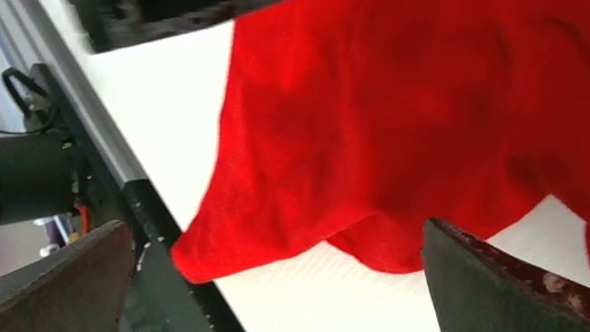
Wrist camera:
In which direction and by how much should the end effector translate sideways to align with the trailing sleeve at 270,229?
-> 0.3 cm to the left
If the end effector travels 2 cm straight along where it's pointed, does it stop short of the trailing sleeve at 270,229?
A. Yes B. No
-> A. Yes
